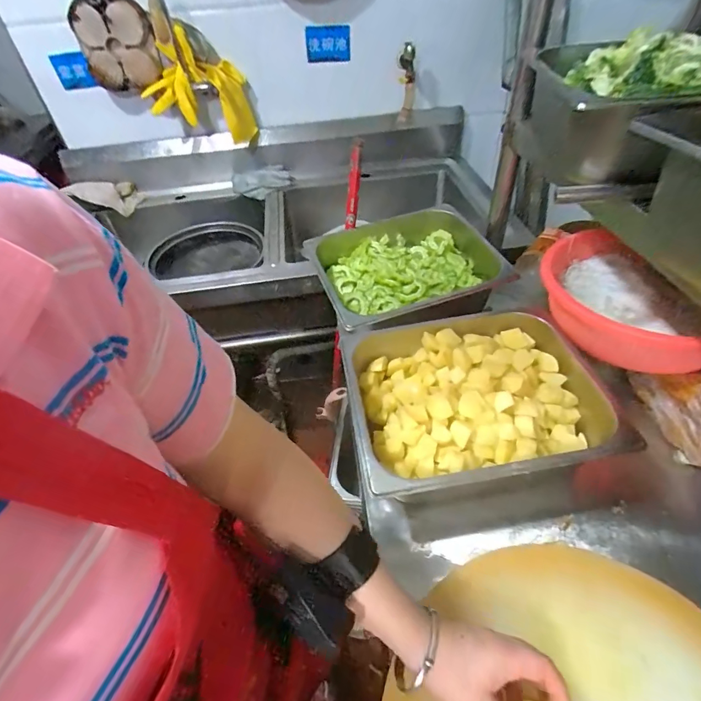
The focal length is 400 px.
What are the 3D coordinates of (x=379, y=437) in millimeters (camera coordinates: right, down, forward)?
(38, 115, 534)

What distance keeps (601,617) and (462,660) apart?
159mm

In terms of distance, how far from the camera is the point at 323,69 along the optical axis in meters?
1.31

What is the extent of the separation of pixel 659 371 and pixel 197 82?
49.86 inches

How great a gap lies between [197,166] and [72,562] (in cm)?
135.1

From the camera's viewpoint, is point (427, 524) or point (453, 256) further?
point (453, 256)

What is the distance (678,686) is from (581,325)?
1.168 ft

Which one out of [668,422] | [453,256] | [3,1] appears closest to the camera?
[668,422]

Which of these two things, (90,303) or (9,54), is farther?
(9,54)

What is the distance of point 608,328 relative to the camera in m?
0.47

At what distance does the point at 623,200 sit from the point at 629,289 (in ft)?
0.80

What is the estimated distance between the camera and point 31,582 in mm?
135

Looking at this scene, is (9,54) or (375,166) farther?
(375,166)

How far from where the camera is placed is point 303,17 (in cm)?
117.2

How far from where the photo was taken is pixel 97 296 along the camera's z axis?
178 mm

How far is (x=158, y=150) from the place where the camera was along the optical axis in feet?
4.03

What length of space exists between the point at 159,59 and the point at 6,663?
1305 mm

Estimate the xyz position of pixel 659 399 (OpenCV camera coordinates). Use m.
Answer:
(0.398, 0.063, 0.518)

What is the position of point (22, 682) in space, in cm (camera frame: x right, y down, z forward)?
(-11.2, 11.4, 13.8)

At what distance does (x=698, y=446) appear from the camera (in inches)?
19.18

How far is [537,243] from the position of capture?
2.169 feet

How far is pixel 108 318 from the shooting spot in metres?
0.18

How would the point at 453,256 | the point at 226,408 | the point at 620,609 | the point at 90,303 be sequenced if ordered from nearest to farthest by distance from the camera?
the point at 90,303 < the point at 226,408 < the point at 620,609 < the point at 453,256
